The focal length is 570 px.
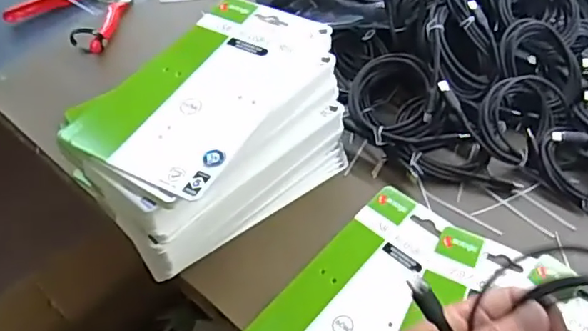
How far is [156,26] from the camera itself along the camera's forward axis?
635 millimetres

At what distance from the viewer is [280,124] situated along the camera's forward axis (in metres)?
0.414

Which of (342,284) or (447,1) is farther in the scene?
(447,1)

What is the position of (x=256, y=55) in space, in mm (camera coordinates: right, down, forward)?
(-27, -82, 420)

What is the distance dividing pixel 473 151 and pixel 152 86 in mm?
271

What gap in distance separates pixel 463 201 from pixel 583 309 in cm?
12.2

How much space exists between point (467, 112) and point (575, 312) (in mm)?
172

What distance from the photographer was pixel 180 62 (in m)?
0.423

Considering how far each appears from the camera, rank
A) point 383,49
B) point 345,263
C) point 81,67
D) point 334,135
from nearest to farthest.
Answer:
point 345,263
point 334,135
point 383,49
point 81,67

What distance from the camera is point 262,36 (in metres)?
0.434

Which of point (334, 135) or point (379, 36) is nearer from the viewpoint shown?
point (334, 135)

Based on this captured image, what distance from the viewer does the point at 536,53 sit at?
0.506 m

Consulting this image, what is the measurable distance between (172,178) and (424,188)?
0.215 metres

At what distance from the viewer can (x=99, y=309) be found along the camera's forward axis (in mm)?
1025

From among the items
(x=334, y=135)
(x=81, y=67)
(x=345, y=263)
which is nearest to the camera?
(x=345, y=263)

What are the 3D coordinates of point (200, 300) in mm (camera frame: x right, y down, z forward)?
(-67, 97, 433)

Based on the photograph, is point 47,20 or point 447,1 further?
point 47,20

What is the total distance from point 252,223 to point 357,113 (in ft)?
0.428

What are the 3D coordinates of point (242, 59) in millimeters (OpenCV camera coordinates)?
(-37, -78, 417)

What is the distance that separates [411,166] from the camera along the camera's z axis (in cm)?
46.9

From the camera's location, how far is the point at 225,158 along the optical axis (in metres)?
0.366

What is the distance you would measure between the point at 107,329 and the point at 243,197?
680 mm

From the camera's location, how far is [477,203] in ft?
1.504
